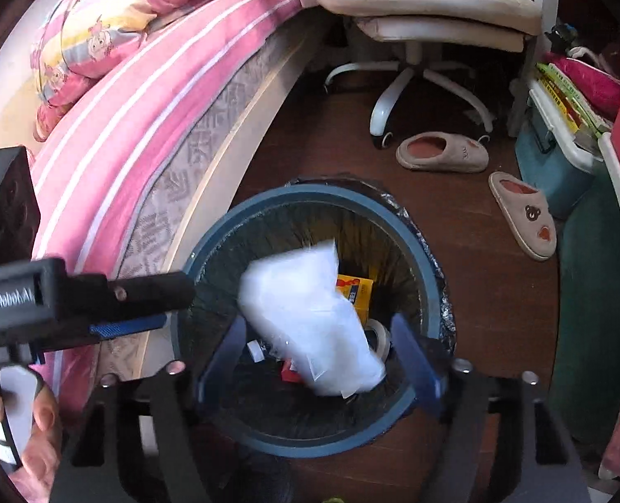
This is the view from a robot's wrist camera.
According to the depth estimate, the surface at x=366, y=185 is 25.0 centimeters from the camera.
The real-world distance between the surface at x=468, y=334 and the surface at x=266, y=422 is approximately 41.1 centimeters.
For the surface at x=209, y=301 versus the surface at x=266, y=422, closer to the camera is the surface at x=266, y=422.
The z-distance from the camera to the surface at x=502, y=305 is 41.1 centimeters.
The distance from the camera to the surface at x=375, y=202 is 23.8 centimeters.
